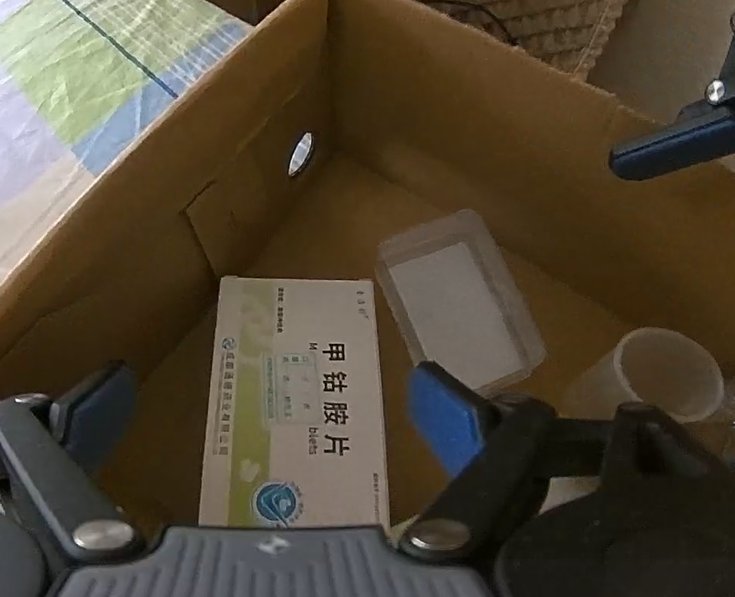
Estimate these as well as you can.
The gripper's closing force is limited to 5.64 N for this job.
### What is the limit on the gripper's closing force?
5.64 N

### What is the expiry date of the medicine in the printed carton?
Can't tell from the photo

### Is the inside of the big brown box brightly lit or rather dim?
It is rather dim, with shadowy brown walls.

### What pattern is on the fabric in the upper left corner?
Coloured patches or checks

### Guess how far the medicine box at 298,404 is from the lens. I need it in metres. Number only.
0.229

